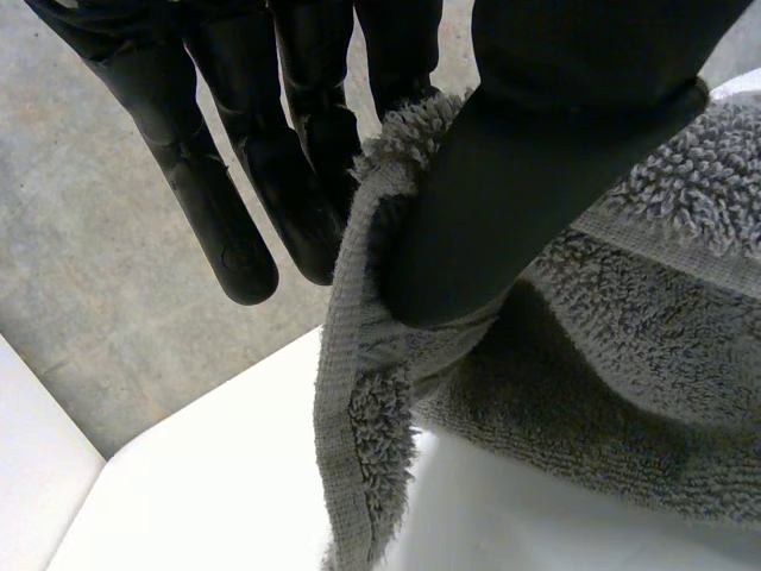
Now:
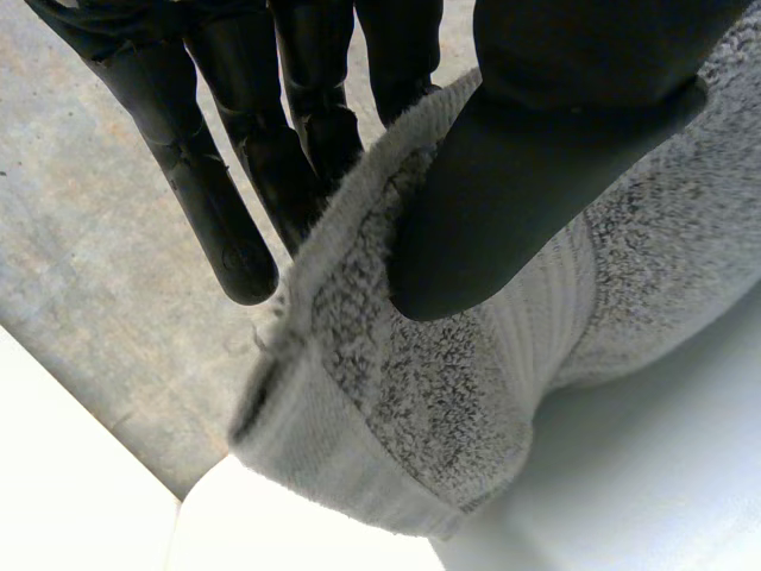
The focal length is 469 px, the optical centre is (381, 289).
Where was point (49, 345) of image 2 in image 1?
out of view
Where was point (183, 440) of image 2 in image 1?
[118, 398]
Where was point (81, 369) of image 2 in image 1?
[16, 308]
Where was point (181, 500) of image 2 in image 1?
[106, 459]
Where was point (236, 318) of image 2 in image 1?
[190, 277]
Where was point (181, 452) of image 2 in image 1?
[114, 410]
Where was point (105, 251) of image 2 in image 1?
[57, 186]
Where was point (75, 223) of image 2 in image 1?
[28, 151]
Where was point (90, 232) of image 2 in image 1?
[44, 164]
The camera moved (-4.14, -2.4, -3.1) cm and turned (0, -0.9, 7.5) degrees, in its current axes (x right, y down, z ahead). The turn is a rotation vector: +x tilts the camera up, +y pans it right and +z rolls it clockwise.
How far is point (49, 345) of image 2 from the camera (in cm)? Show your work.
Match in image 1: out of view, so can't triangulate
Estimated depth: about 60.5 cm
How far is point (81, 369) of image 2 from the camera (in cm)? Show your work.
Match in image 1: (16, 308)
Lens distortion: small
Corrected for the turn = (16, 308) rotated by (0, 0.9, -7.5) degrees = (33, 354)
Shift in x = 33 - 81 = -48 px
Pixels from centre = 33 - 381 = -348 px
Depth = (focal length * move right - pixels from centre * move ahead) / shift = (469 * (-4.14) - (-348) * (-3.1)) / (-48) = (-1941.66 - 1078.8) / (-48) = -3020.46 / (-48) = 62.9 cm
